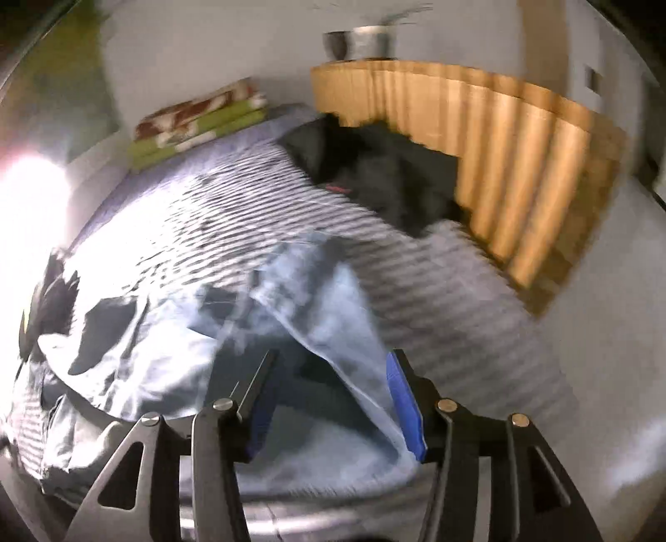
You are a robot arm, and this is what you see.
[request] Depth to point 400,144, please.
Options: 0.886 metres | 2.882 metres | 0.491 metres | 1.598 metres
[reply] 0.491 metres
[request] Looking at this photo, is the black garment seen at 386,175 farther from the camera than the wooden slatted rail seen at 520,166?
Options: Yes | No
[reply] Yes
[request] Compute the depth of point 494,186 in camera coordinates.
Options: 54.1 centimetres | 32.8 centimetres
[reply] 32.8 centimetres
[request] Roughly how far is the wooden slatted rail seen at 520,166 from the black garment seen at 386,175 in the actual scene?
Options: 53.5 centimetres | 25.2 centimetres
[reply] 25.2 centimetres
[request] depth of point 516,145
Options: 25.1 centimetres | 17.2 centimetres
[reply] 25.1 centimetres
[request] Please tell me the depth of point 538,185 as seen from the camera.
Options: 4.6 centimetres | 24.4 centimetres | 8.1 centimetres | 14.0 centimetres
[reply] 24.4 centimetres
